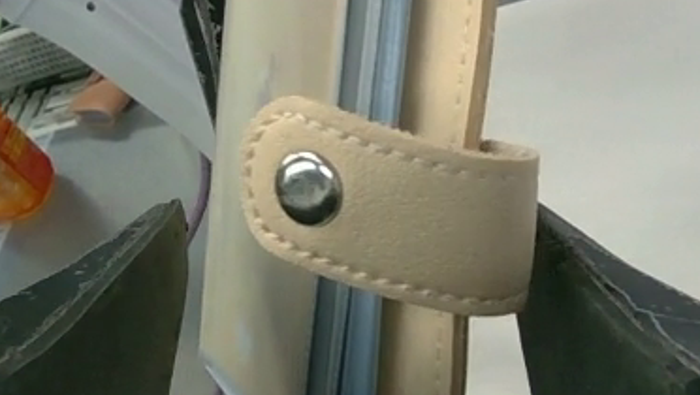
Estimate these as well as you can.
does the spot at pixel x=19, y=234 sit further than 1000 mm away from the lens No.
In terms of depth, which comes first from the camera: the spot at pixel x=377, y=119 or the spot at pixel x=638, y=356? The spot at pixel x=638, y=356.
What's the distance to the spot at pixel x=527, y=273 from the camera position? 116 mm.
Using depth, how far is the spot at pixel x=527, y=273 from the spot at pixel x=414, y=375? 24 mm.
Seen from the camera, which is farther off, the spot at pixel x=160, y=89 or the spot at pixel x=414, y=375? The spot at pixel x=160, y=89.
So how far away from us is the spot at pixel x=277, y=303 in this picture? 142 mm.
